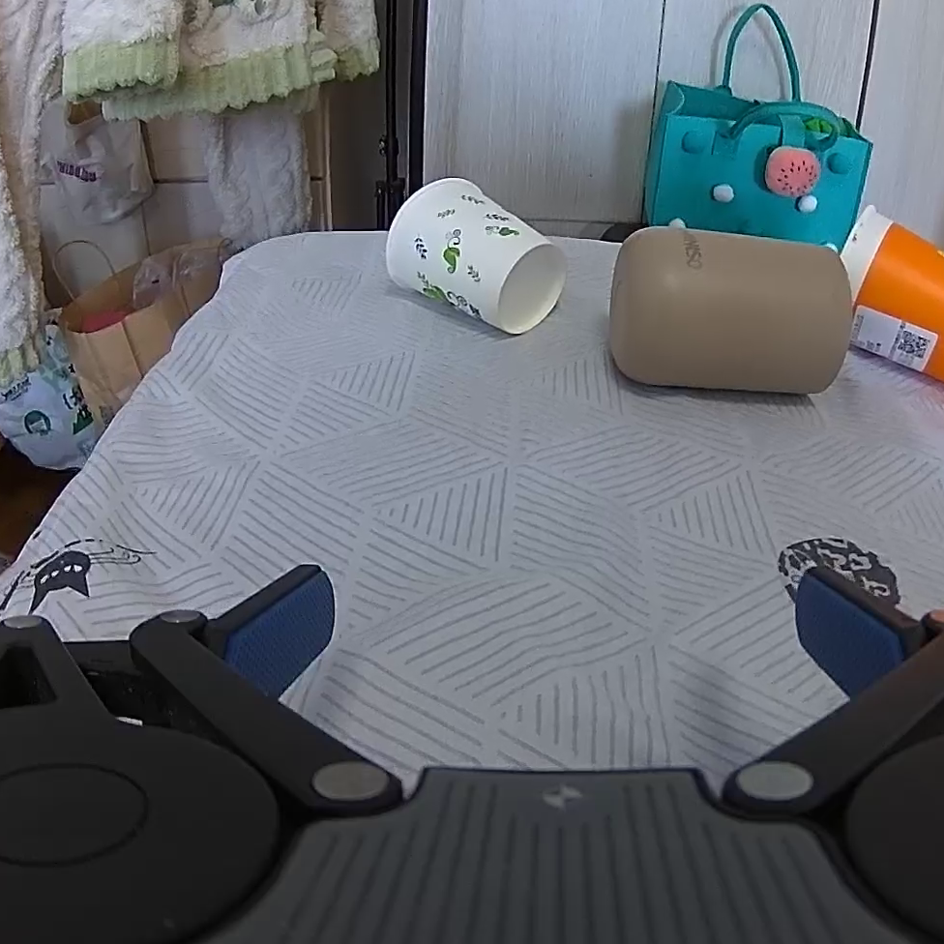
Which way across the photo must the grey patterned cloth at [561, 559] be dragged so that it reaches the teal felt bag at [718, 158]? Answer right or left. right
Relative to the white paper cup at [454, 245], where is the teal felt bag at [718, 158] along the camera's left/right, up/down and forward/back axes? 0.260 m to the right / 0.237 m up / 0.512 m forward
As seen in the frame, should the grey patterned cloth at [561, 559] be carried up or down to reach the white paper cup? up
